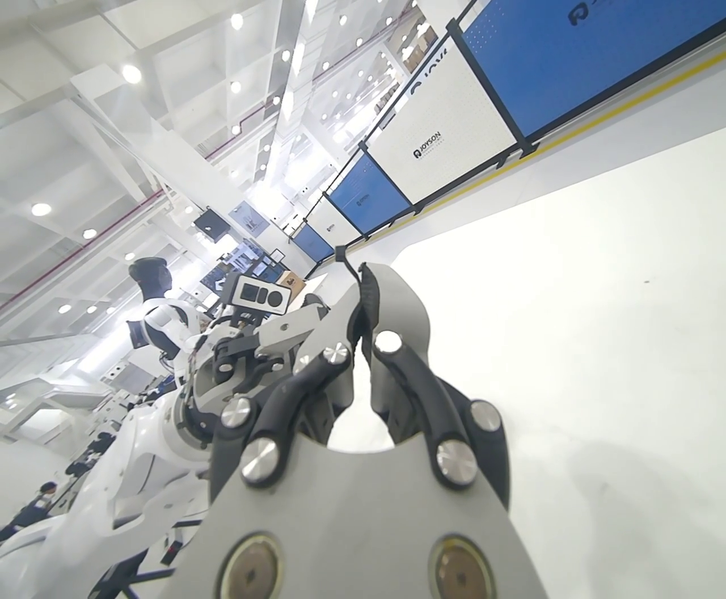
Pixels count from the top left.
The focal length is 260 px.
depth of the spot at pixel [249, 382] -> I'd estimate 17.6 cm.
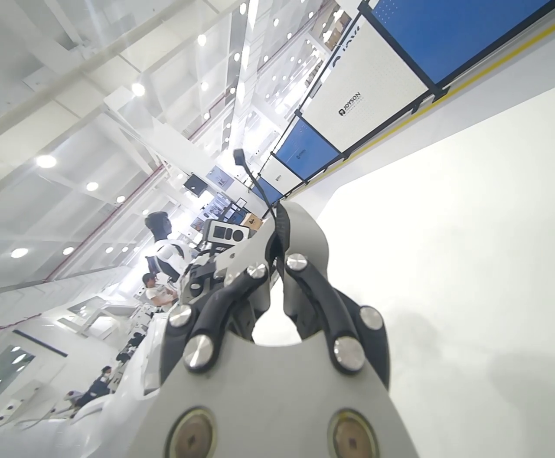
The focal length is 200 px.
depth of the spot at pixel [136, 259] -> I'd estimate 573.0 cm.
